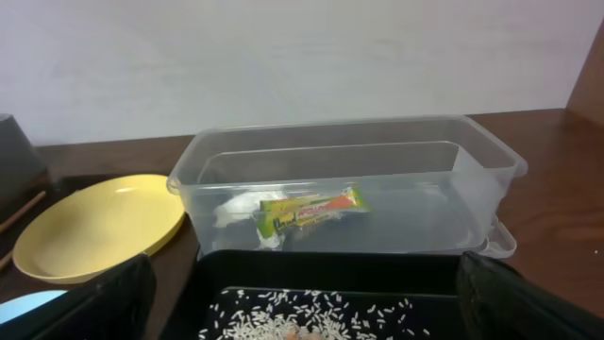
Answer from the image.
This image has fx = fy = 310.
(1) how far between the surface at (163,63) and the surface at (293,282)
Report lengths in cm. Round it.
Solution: 46 centimetres
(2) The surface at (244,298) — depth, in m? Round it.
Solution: 0.28 metres
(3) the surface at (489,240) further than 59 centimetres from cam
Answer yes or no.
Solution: No
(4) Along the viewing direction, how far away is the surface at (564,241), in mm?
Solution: 310 millimetres
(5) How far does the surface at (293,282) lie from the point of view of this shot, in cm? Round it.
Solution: 28 centimetres
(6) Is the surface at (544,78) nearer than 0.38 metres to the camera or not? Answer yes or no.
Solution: No
